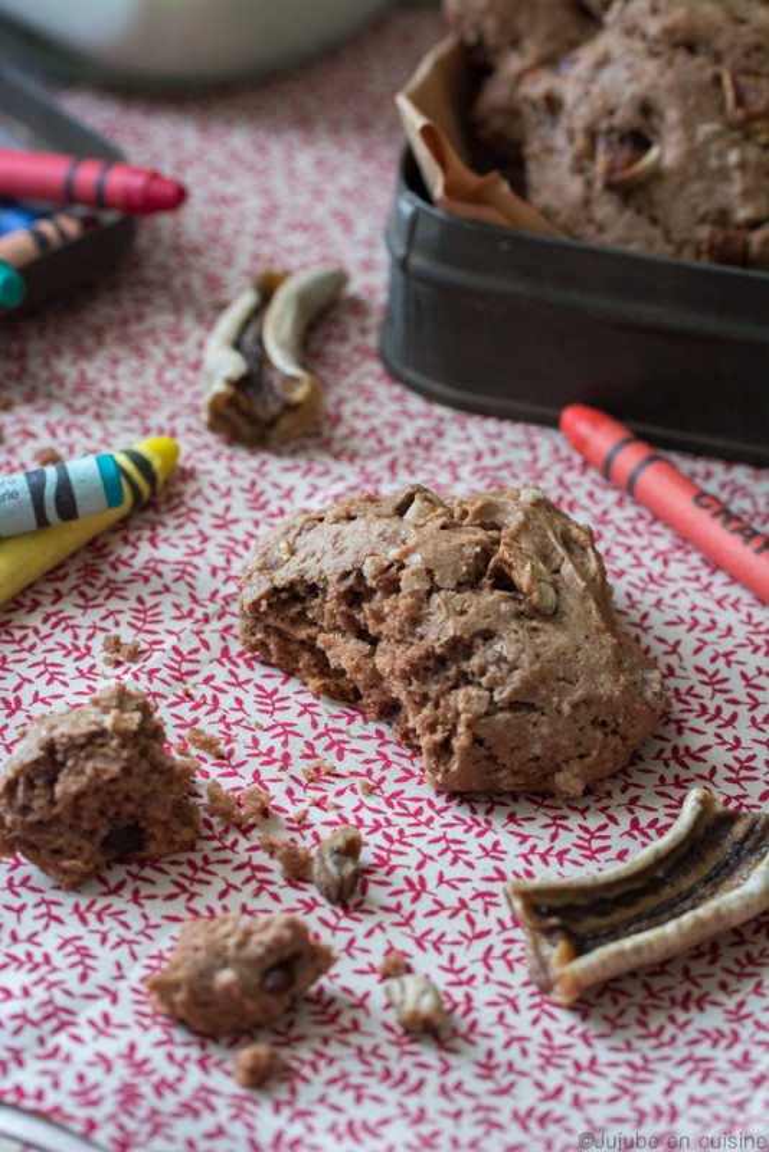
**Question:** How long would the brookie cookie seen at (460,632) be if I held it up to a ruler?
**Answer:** around 0.06 meters

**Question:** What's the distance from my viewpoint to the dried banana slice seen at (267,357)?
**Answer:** Around 0.33 meters.

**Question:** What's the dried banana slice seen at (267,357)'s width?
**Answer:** Maybe 0.02 meters.

